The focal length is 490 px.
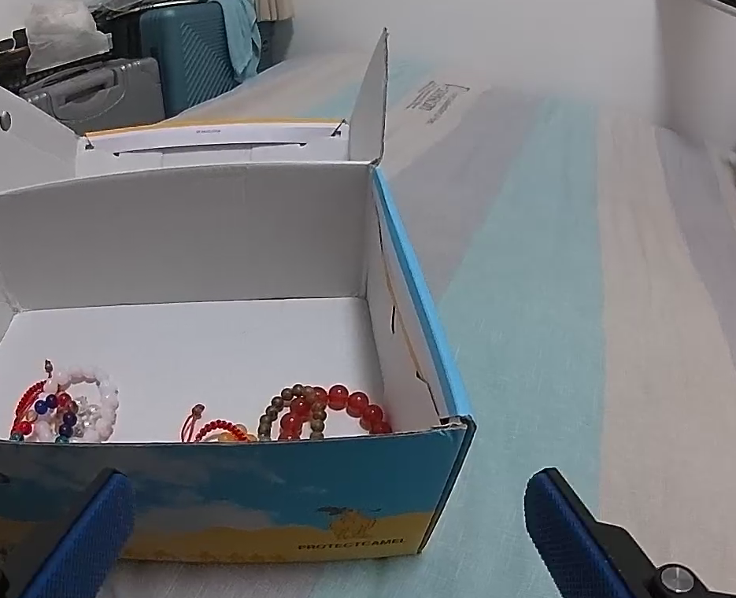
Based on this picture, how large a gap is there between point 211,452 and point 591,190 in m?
0.74

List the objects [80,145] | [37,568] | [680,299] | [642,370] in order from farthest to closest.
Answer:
1. [80,145]
2. [680,299]
3. [642,370]
4. [37,568]

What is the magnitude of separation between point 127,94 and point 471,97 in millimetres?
777

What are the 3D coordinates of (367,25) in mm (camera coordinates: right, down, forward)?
(10, -793, 1247)

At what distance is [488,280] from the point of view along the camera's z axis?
0.46 m

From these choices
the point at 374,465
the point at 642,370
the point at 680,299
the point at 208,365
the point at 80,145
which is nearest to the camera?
the point at 374,465

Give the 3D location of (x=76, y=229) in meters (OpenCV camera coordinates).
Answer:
(-0.225, -0.059, 0.328)

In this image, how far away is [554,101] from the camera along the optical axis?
3.658 ft

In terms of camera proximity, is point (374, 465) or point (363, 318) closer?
point (374, 465)

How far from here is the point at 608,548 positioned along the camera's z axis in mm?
73

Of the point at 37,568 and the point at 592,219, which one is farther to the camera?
the point at 592,219

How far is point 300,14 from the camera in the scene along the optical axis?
4.205ft

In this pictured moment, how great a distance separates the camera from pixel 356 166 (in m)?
0.34

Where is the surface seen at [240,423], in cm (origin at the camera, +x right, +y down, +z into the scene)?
(-7.7, 7.5, 28.1)

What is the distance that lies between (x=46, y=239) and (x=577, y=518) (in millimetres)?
397

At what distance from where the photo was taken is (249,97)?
0.98 meters

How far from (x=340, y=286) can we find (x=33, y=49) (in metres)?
0.89

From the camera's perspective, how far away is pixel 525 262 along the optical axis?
49.4 centimetres

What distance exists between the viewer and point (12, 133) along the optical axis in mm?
354

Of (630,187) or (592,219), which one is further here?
(630,187)

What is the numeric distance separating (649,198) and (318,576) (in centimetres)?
78.9

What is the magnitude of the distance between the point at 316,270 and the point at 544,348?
0.19 meters

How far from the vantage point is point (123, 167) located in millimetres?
521
